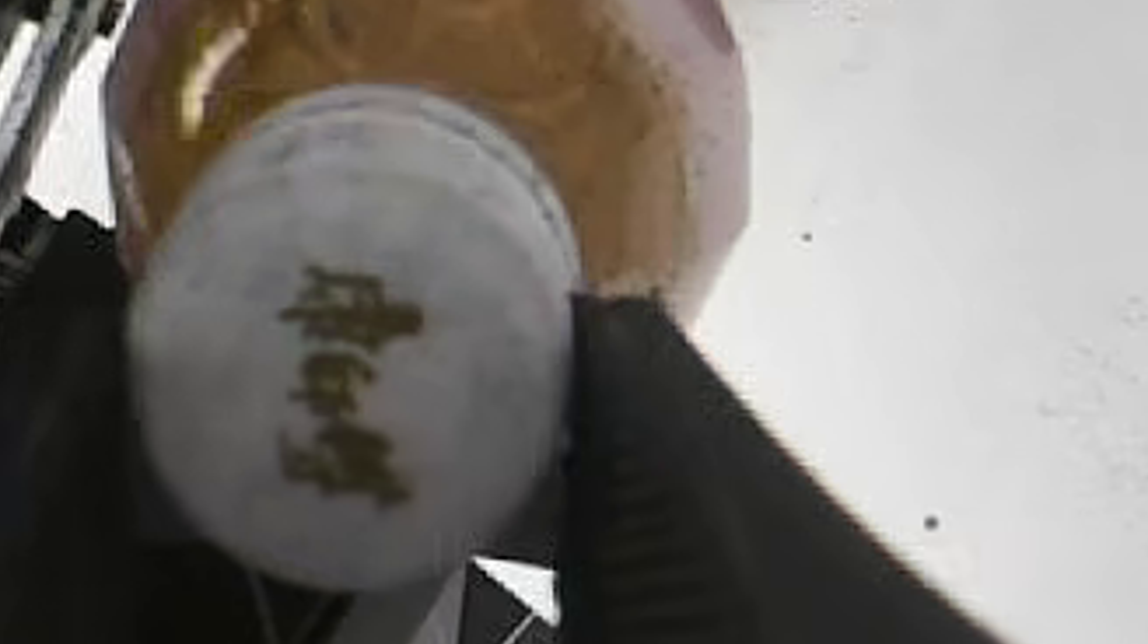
Say the depth of the white-grey cap.
(1) 20.5 cm
(2) 10.8 cm
2

Give me the width of the white-grey cap, please.
(1) 4.3 cm
(2) 2.8 cm
2

